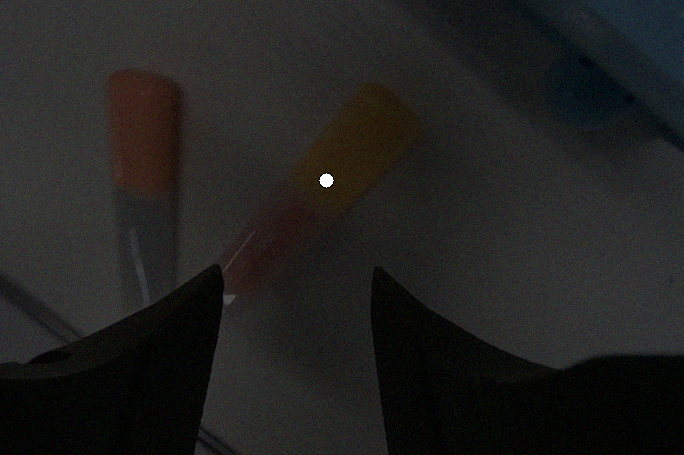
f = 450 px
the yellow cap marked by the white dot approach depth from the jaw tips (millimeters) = 24
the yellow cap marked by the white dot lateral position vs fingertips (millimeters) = right by 10
